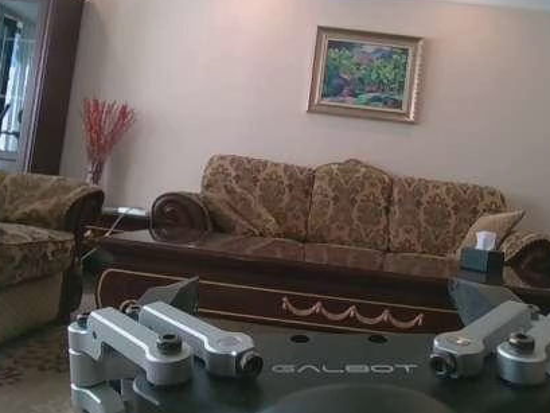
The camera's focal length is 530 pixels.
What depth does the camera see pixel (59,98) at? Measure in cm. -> About 381.6 centimeters
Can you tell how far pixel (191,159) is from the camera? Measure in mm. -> About 3885 millimeters
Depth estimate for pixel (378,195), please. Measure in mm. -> About 3494 millimeters
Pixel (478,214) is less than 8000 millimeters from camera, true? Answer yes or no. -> Yes
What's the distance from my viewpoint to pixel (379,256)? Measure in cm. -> About 214.3 centimeters
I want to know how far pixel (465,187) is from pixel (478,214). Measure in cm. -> About 19.6 centimeters
